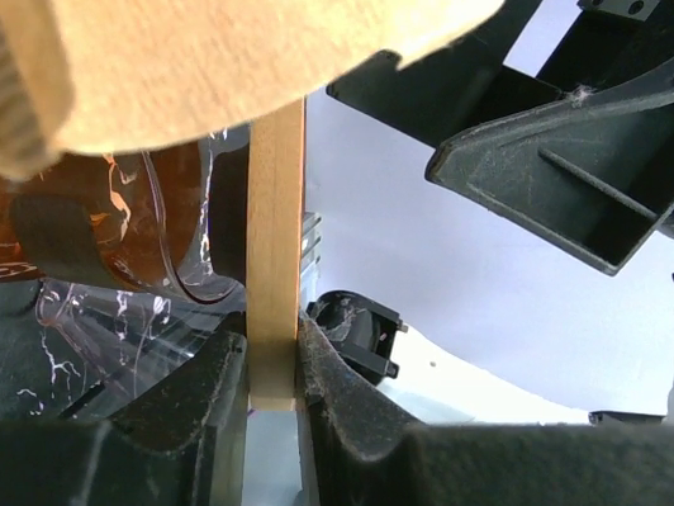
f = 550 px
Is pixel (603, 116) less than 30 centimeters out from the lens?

yep

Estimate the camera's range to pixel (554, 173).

around 19.0 centimeters

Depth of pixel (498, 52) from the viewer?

around 26.6 centimeters

